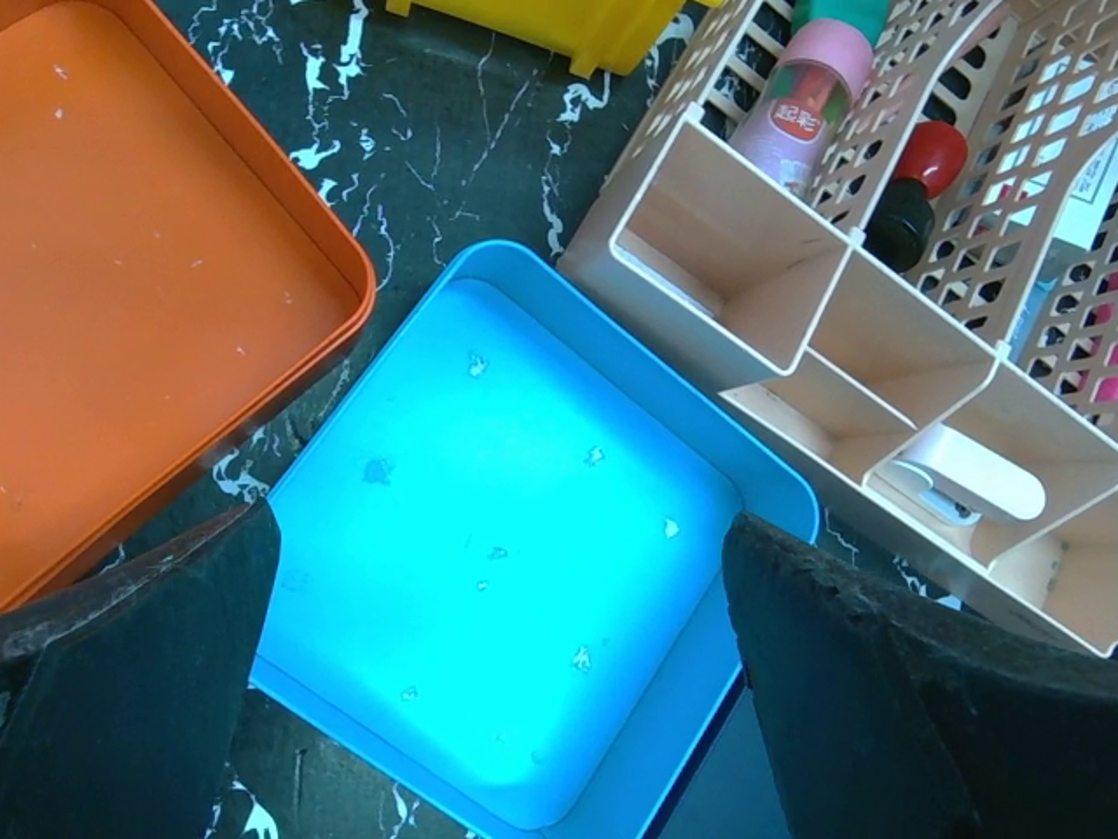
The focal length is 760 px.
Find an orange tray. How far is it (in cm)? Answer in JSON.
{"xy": [79, 278], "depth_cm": 29.4}
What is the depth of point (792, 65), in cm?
35.2
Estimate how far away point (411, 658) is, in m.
0.315
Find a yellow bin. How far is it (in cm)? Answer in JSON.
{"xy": [603, 34], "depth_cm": 33.0}
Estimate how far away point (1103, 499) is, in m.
0.320
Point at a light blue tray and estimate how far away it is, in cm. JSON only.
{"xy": [521, 481], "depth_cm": 33.5}
